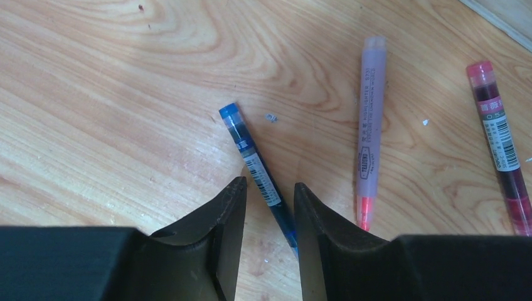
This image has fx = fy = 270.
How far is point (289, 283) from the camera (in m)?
0.163
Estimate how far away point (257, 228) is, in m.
0.157
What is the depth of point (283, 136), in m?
0.147
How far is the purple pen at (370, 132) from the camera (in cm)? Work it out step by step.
Physical size ≈ 1.0 cm
Opposite edges: (359, 132), (380, 133)
Size in pixels = √((380 - 359)² + (133 - 132)²) = 21 px
Depth = focal length · physical size / size in pixels = 270 · 1.0 / 21 = 12.9 cm
